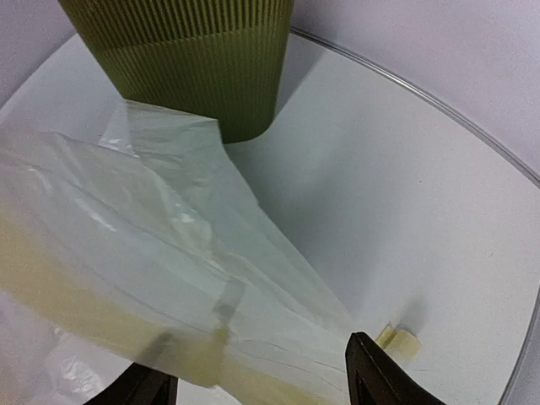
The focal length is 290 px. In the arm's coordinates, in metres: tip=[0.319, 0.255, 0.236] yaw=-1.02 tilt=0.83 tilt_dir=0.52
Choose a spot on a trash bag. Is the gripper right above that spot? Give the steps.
Trash bag: pixel (245, 312)
Going straight down, the gripper lands at: (256, 322)
Gap right in the image ~ -0.014 m
Gap up in the image ~ 0.012 m
Image right, in the arm's axes = (cos(yaw), sin(yaw)) = (cos(-1.02), sin(-1.02)) = (0.523, -0.852)
Image up, in the arm's axes = (-sin(yaw), cos(yaw)) = (0.852, 0.523)
Move = gap right * image right + gap up * image up = -0.014 * (0.523, -0.852) + 0.012 * (0.852, 0.523) = (0.003, 0.018) m
New position = tip + move = (0.319, 0.255) + (0.003, 0.018) = (0.322, 0.273) m
Distance to move = sqrt(0.003**2 + 0.018**2) = 0.018 m
Lined up (within 0.02 m)? 0.018 < 0.02, so yes
